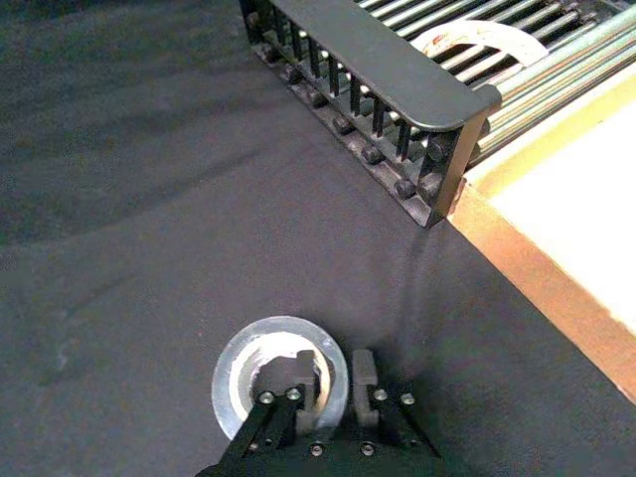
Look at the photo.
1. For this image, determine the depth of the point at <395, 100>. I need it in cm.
About 15.5cm
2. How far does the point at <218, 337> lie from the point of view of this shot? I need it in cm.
About 20.4cm
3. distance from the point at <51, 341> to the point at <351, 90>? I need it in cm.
About 22.0cm
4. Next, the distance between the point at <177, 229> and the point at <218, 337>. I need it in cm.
About 7.6cm
